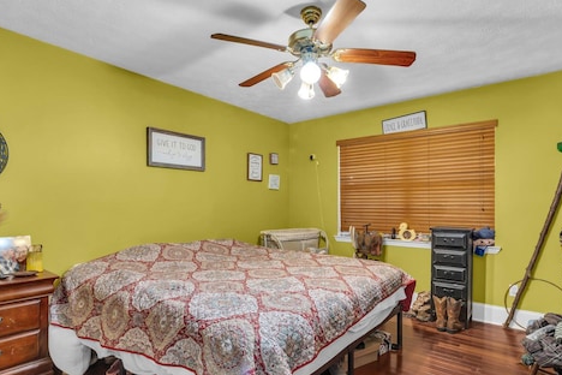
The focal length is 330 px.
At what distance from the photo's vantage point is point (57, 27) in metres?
2.46

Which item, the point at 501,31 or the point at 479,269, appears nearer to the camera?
the point at 501,31

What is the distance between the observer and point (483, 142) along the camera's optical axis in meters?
3.57

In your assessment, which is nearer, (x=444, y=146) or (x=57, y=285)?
(x=57, y=285)

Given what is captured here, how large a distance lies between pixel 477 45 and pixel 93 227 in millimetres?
3531

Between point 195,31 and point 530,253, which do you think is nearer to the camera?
point 195,31

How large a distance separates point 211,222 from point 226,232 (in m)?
0.26

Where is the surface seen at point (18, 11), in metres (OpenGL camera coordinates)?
(-1.75, 1.17, -2.27)

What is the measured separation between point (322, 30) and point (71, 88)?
221cm

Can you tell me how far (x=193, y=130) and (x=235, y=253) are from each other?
1474mm

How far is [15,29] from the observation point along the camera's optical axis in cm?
251

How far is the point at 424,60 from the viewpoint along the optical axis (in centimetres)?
295

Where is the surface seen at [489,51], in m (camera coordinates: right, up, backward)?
(1.69, 1.10, -2.77)

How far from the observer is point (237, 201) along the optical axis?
4239mm

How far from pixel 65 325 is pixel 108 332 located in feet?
1.88

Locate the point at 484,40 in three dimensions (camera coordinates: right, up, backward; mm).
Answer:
(1543, 1106, -2594)

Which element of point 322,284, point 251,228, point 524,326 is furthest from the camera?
point 251,228

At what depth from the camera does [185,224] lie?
365cm

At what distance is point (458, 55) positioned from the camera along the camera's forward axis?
9.39 feet

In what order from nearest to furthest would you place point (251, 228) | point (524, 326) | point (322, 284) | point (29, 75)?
point (322, 284), point (29, 75), point (524, 326), point (251, 228)

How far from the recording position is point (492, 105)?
11.5 feet

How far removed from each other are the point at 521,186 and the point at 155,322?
11.6 ft

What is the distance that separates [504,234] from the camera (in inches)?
133
